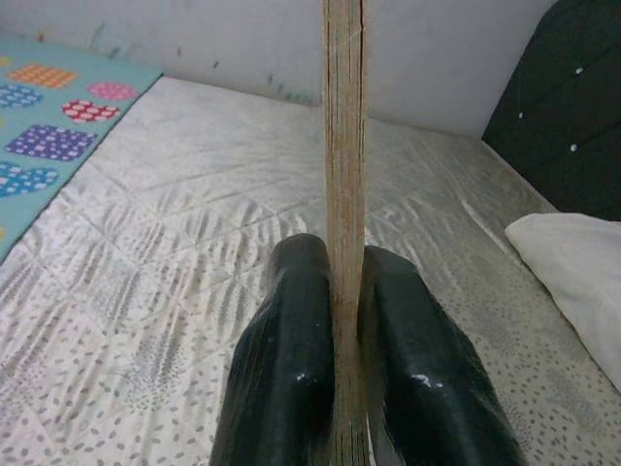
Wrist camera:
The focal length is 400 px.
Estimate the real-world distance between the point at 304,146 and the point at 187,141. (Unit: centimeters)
approximately 30.2 centimeters
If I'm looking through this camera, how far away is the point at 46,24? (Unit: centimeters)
approximately 116.0 centimeters
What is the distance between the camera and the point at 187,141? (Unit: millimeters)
approximately 933 millimeters
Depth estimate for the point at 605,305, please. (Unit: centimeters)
approximately 65.3 centimeters
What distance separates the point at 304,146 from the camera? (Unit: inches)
approximately 41.9 inches
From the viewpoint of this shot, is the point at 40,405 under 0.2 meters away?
no
